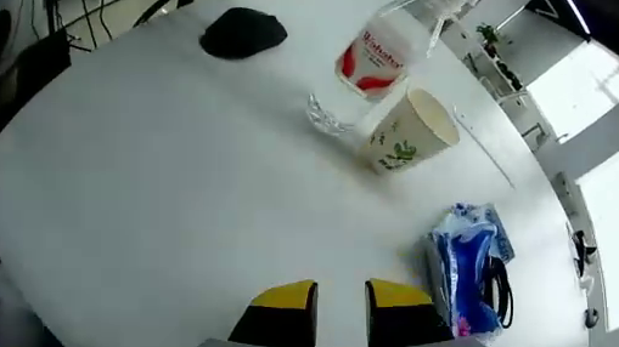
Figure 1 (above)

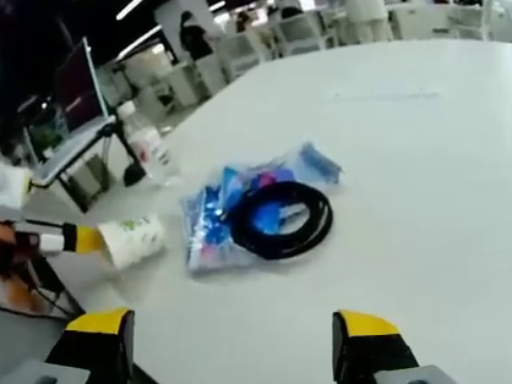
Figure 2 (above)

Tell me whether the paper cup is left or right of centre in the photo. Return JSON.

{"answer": "left"}

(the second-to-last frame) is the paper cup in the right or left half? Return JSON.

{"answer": "right"}

